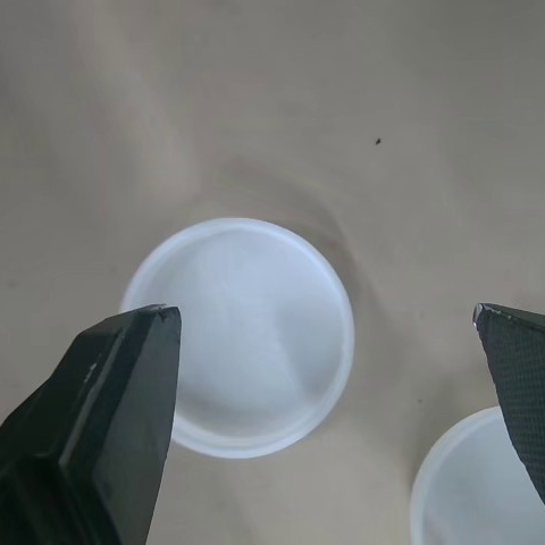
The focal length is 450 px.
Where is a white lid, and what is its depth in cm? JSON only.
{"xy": [245, 334], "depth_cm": 13.7}
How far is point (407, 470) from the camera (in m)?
0.139
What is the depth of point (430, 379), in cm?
14.3
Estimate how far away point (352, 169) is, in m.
0.148
